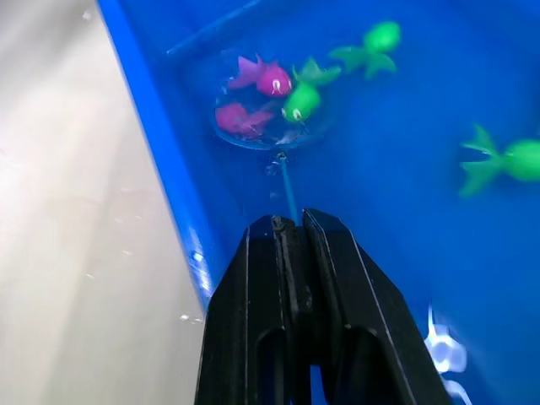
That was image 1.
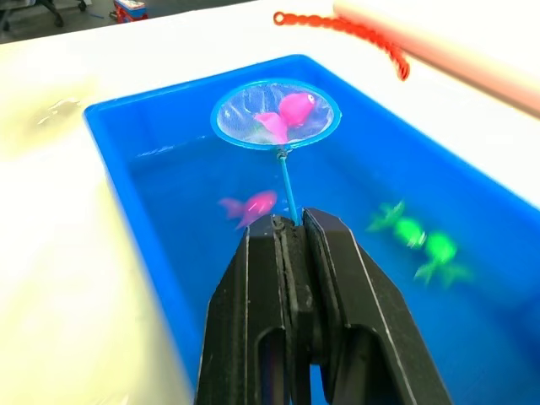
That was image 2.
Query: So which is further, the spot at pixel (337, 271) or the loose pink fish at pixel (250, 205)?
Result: the loose pink fish at pixel (250, 205)
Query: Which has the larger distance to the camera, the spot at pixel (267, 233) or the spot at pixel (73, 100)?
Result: the spot at pixel (73, 100)
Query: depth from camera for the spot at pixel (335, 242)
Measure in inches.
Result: 3 inches
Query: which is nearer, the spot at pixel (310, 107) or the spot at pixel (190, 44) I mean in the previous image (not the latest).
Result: the spot at pixel (310, 107)
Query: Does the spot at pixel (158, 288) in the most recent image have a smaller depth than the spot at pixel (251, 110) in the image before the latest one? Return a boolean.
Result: true
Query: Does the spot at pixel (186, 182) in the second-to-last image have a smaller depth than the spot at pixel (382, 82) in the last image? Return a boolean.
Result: true
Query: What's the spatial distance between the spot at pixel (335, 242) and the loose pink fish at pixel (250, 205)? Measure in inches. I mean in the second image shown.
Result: 6 inches
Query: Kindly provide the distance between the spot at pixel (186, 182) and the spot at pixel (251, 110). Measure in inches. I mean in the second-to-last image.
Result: 3 inches
